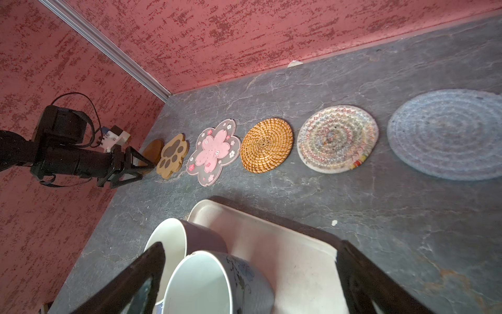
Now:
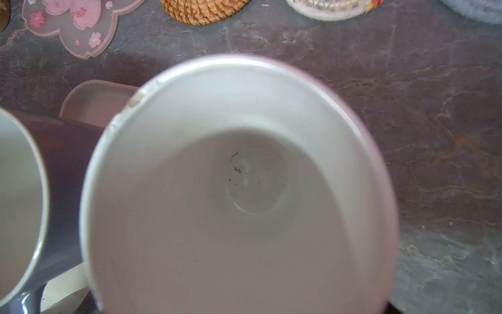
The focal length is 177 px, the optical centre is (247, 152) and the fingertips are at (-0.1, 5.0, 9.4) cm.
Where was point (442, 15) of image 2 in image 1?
[409, 171]
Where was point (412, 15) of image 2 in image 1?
[386, 170]
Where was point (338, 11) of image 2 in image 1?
[332, 169]
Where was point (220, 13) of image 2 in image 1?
[267, 168]
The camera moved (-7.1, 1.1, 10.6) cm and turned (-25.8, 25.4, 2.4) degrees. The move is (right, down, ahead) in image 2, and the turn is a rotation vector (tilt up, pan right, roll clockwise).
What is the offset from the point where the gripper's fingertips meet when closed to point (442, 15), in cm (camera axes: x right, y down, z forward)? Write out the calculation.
In image 1: (409, 171)
Lens distortion: small
Corrected for the turn = (409, 171) rotated by (25.8, -25.4, -2.4) degrees = (305, 88)
Disparity in x = 305 - 442 = -137 px
Pixels from centre = 305 - 247 = 58 px
Depth = (focal length · move right - pixels from centre · move ahead) / disparity = (177 · (-7.1) - 58 · 10.6) / (-137) = (-1256.7 - 614.8) / (-137) = -1871.5 / (-137) = 13.7 cm
Right of the camera ≈ 15.2 cm
Down from the camera ≈ -10.0 cm
Offset = (right, down, depth) - fingertips = (15.2, -10.0, 13.7) - (-0.1, 5.0, 9.4) = (15.3, -15.0, 4.3) cm
Between the fingers? no
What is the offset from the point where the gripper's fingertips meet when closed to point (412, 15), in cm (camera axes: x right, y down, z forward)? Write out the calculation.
In image 1: (386, 170)
Lens distortion: small
Corrected for the turn = (386, 170) rotated by (25.8, -25.4, -2.4) degrees = (290, 87)
Disparity in x = 290 - 412 = -122 px
Pixels from centre = 290 - 247 = 43 px
Depth = (focal length · move right - pixels from centre · move ahead) / disparity = (177 · (-7.1) - 43 · 10.6) / (-122) = (-1256.7 - 455.8) / (-122) = -1712.5 / (-122) = 14.0 cm
Right of the camera ≈ 13.1 cm
Down from the camera ≈ -10.2 cm
Offset = (right, down, depth) - fingertips = (13.1, -10.2, 14.0) - (-0.1, 5.0, 9.4) = (13.2, -15.2, 4.6) cm
Between the fingers? no
